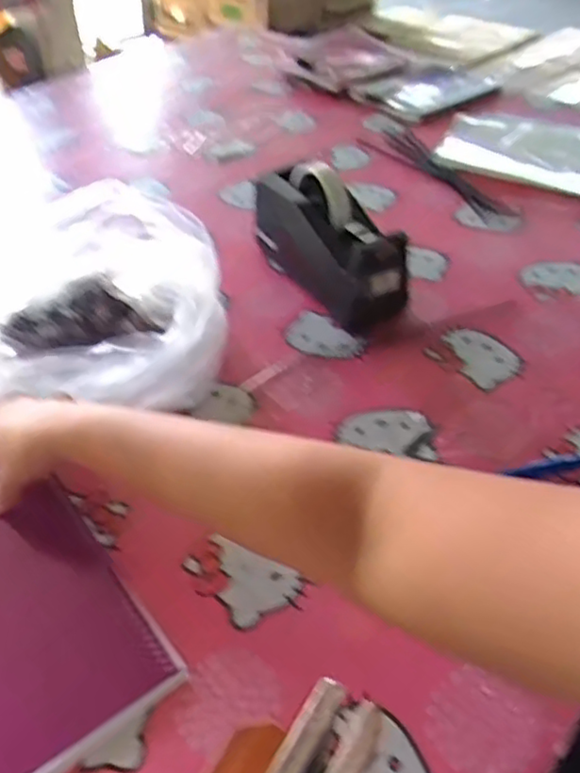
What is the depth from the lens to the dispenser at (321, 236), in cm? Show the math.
Edge pixels: (258, 177), (402, 309)
Real size parallel to the image plane ≈ 21.1 cm
Size in the image = √((402 − 258)² + (309 − 177)²) = 195 px
Focal length ≈ 650 px
Distance from the camera = focal length × real size ÷ size in the image = 650 × 21.1 ÷ 195 = 70.3 cm
